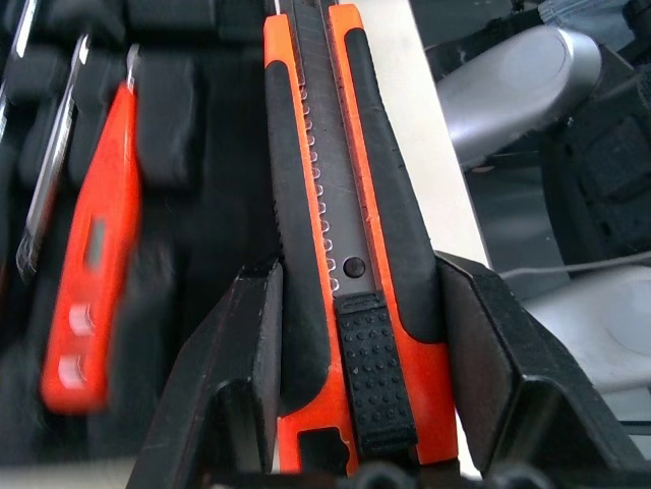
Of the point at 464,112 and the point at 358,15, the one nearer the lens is the point at 358,15.
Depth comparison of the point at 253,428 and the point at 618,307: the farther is the point at 618,307.
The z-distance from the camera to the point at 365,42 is 12.9 cm.
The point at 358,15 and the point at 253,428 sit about 13.2 cm from each other.
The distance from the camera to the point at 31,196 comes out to 12.6 cm.
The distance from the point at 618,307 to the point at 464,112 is 21.2 cm.
